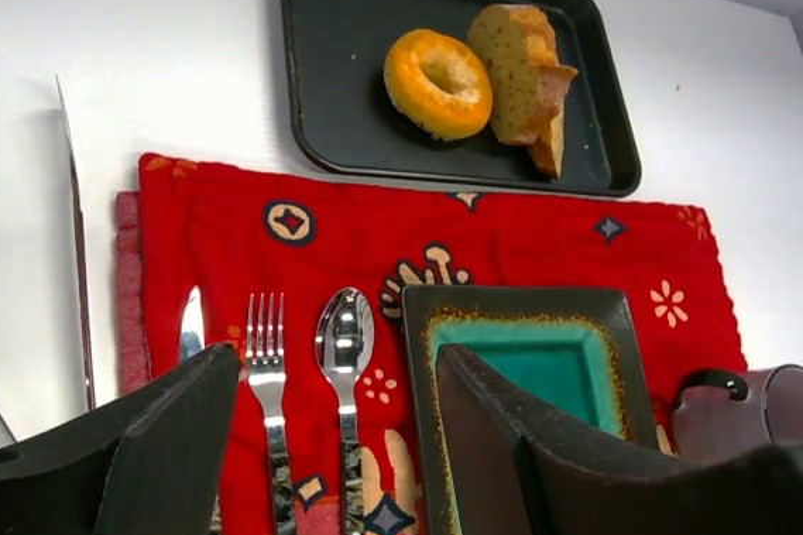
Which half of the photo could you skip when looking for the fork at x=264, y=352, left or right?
right
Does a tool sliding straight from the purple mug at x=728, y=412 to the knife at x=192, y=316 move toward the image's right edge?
no
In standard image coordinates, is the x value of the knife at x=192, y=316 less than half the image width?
yes
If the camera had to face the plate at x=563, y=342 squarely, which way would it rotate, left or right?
right
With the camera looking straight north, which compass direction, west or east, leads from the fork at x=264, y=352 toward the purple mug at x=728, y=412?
east
